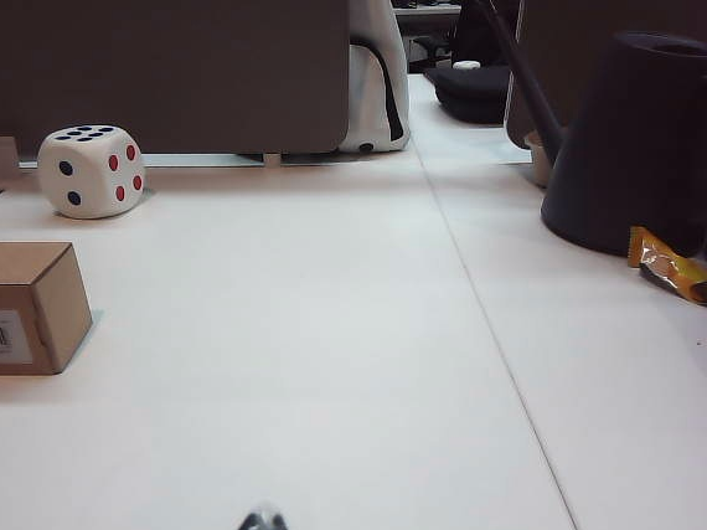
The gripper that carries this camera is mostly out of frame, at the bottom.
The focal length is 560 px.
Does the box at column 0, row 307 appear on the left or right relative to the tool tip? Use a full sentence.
To line up with the box at column 0, row 307, the gripper must shift left.
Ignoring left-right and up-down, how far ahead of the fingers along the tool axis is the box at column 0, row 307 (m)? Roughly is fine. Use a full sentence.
Looking down the gripper's axis, the fingertips are behind the box at column 0, row 307 by 0.23 m.
